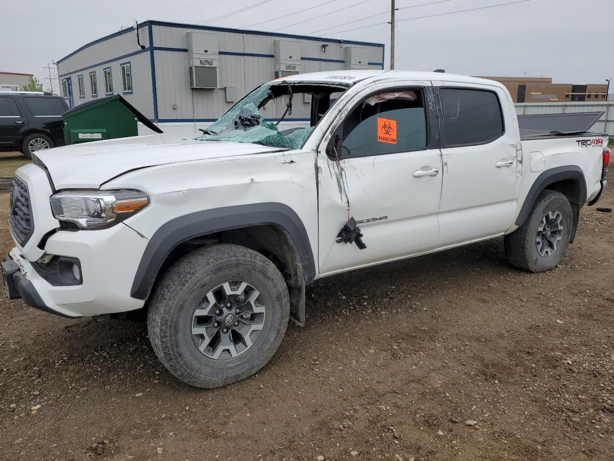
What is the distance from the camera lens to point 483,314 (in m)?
4.12

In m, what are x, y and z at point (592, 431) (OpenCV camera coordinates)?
(1.50, 1.05, 2.62)

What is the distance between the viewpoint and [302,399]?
9.60ft

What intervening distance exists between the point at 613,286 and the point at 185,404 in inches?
159

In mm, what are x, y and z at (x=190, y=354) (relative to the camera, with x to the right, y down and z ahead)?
(-658, 696, 2833)

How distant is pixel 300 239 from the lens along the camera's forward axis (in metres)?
3.15

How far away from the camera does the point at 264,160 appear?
3.01 m

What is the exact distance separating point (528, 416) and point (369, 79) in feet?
7.76

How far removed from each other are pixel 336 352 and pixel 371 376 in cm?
38

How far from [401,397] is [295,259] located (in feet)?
3.42

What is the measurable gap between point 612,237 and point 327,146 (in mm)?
4925

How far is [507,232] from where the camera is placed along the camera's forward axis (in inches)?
183

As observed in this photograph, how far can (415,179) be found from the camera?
144 inches

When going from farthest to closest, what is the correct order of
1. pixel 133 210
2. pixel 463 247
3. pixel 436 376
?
pixel 463 247 > pixel 436 376 > pixel 133 210

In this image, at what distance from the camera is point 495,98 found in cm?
438

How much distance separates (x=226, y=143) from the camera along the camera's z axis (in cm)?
337

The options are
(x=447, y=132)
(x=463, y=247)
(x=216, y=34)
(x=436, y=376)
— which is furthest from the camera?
(x=216, y=34)

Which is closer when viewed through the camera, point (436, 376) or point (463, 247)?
point (436, 376)

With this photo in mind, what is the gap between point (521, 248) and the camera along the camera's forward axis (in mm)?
4868

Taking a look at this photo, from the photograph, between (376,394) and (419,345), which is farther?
(419,345)

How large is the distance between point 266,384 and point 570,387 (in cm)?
185

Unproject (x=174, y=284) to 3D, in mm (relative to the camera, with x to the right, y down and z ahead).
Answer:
(-726, 294, 2752)

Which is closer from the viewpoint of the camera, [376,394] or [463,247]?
[376,394]
